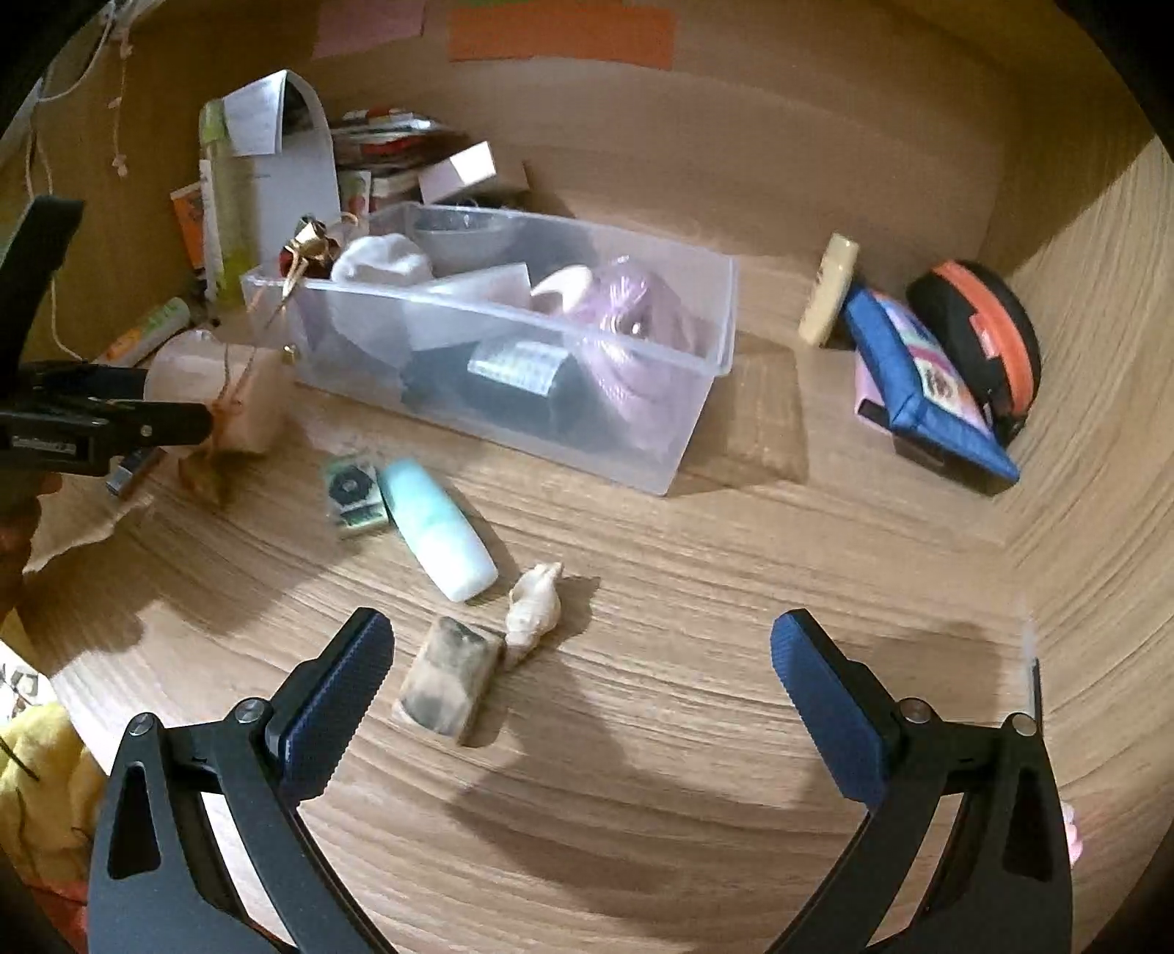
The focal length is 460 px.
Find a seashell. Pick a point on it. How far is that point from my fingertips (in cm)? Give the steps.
Where the fingertips would meet: pixel (583, 613), depth ~ 12.9 cm
Seashell: pixel (534, 604), depth ~ 14.6 cm
Forward = object depth - fingertip depth = 14.6 - 12.9 = 1.7 cm
Right of the fingertips ~ -1.6 cm
Down from the fingertips ~ 0.2 cm
Total distance = sqrt(forward**2 + right**2 + down**2) = sqrt(1.7**2 + (-1.6)**2 + 0.2**2) = 2.3 cm
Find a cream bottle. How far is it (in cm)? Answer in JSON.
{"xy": [830, 290], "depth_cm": 30.1}
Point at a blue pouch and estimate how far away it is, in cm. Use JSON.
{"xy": [924, 381], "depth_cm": 21.1}
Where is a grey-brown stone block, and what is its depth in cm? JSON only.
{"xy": [447, 684], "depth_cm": 12.5}
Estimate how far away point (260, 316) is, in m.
0.198
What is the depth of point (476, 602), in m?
0.159
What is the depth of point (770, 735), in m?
0.131
